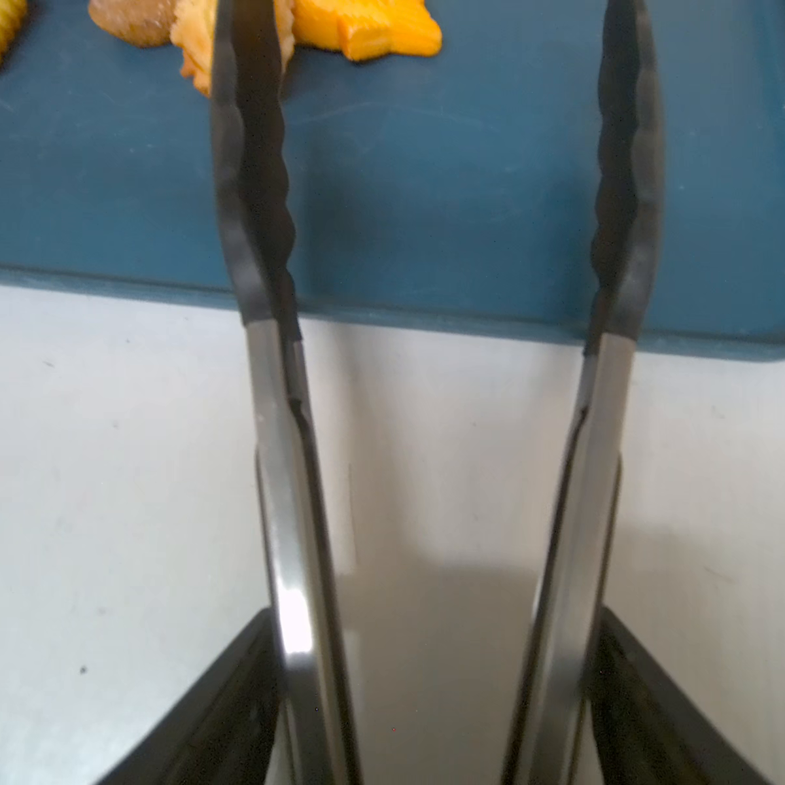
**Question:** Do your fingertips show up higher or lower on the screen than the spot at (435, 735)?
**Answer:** Higher

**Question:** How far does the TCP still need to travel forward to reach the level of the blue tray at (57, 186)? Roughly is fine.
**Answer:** 0.08 m

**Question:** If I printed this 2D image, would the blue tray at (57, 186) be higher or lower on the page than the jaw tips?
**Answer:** Higher

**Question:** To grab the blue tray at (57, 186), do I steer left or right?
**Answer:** Left

